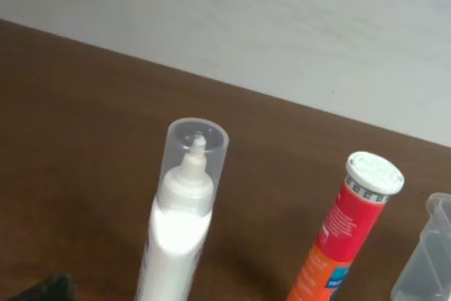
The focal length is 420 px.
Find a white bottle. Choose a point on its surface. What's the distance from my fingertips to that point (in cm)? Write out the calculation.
Where the fingertips would meet: at (280, 295), depth ≈ 9.5 cm
White bottle: at (198, 139), depth ≈ 20.1 cm
Ahead = object depth − fingertip depth = 20.1 − 9.5 = 10.6 cm
Right of the fingertips ≈ -4.0 cm
Down from the fingertips ≈ -3.7 cm
Total distance = √(ahead² + right² + down²) = √(10.6² + (-4.0)² + (-3.7)²) = 11.9 cm
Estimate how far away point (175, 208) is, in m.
0.200
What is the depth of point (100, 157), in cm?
38.6
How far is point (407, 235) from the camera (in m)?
0.438
